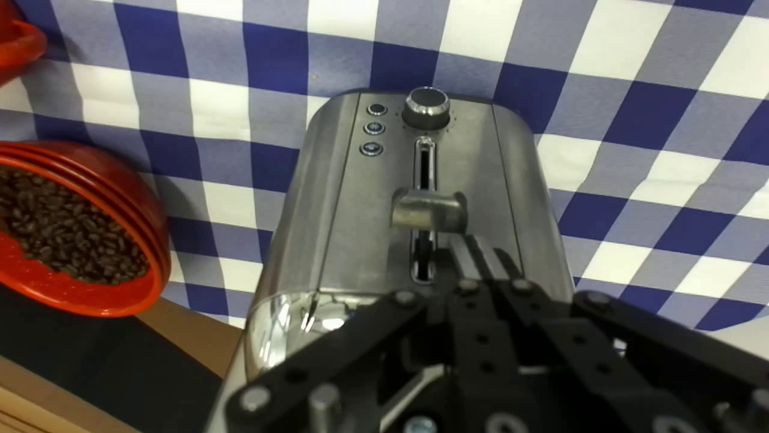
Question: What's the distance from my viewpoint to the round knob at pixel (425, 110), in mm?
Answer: 236

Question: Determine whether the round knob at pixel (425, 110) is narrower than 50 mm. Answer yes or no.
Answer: Yes

